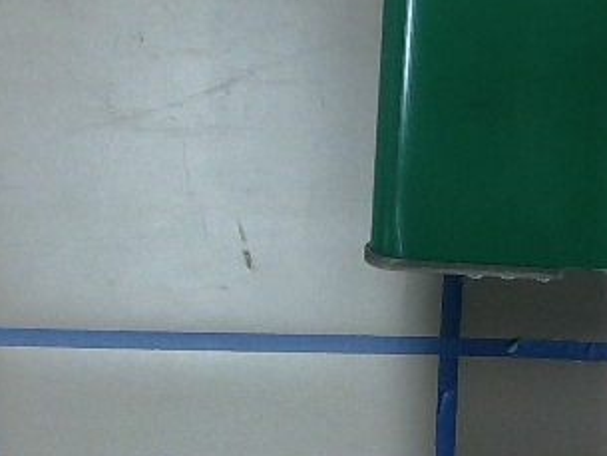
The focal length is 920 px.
the surface at (468, 361) compared to the surface at (508, 176), nearer: surface at (508, 176)
more distant of the surface at (32, 391) / the surface at (223, 20): surface at (32, 391)
direct distance the surface at (508, 176)–the surface at (186, 411) (mm): 223
